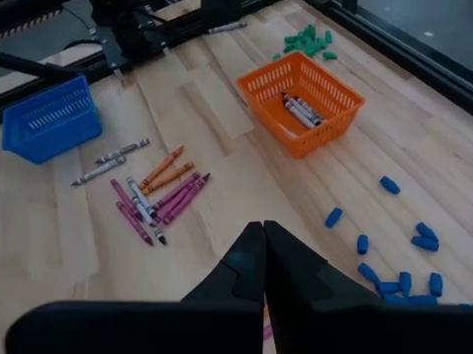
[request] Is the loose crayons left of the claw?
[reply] Yes.
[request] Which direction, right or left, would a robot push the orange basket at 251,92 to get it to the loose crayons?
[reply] left
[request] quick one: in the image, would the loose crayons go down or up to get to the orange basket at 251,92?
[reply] up
